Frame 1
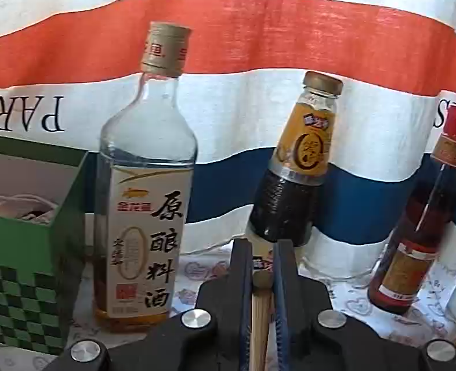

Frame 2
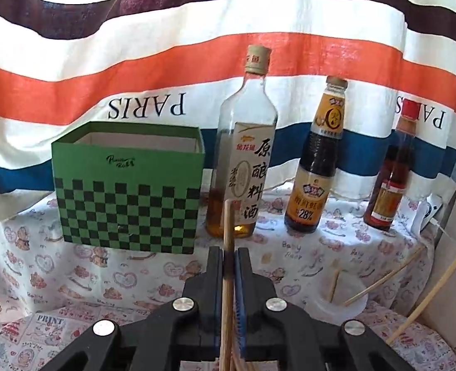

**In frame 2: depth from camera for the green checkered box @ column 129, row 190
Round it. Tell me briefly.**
About 10 inches from the camera.

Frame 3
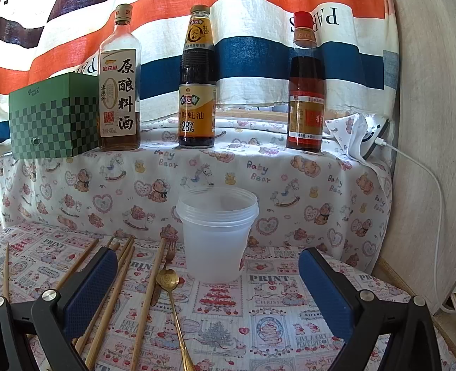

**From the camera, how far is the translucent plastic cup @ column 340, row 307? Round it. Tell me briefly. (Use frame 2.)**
Close to 12 inches.

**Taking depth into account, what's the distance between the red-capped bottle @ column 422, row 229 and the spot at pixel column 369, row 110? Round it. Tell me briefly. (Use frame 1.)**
Around 7 inches.

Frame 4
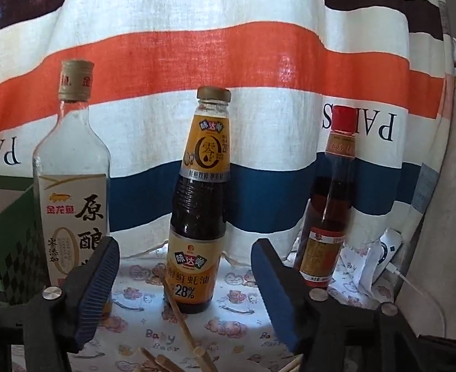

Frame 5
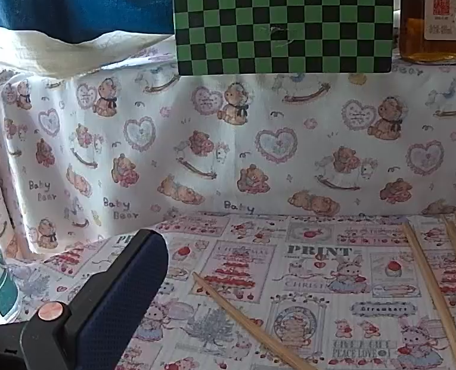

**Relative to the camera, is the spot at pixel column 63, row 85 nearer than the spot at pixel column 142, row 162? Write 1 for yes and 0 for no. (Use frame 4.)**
1

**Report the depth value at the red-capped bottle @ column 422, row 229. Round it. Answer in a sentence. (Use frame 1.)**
It's roughly 14 inches from the lens.

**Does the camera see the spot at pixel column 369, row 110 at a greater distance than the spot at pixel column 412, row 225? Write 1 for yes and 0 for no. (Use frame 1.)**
0

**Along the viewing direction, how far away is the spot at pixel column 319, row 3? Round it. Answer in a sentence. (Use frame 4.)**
The spot at pixel column 319, row 3 sits about 10 inches away.

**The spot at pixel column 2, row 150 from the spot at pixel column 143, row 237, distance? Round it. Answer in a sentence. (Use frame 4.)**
My estimate is 8 inches.

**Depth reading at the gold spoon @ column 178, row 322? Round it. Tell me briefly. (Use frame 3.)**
Approximately 7 inches.

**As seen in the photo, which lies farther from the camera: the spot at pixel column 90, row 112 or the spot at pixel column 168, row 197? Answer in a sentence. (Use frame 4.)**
It's the spot at pixel column 168, row 197.

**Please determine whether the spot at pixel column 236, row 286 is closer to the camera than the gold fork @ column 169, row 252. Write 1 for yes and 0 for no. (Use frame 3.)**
1

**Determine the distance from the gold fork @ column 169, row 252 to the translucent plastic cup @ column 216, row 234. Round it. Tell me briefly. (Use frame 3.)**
Around 5 inches, point to point.

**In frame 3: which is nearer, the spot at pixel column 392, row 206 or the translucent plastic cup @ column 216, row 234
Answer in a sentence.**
The translucent plastic cup @ column 216, row 234 is in front.

